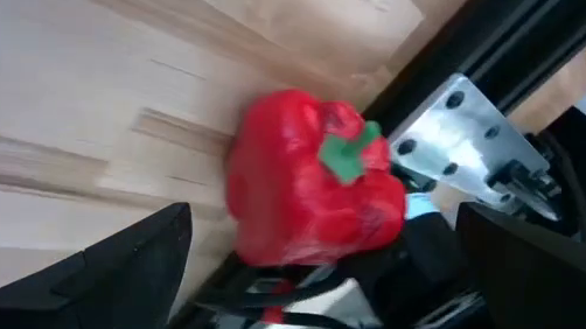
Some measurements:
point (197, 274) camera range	24 centimeters
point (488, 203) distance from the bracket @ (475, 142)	9 centimeters
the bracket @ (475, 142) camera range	21 centimeters
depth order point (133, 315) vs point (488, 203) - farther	point (488, 203)
